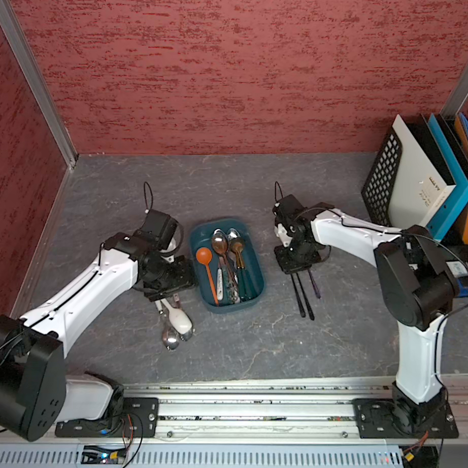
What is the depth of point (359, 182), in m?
1.17
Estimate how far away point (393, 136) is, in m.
0.93
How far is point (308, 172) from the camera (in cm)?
119.6
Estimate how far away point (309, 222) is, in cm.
71.8
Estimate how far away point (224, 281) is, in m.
0.93
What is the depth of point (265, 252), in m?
1.01
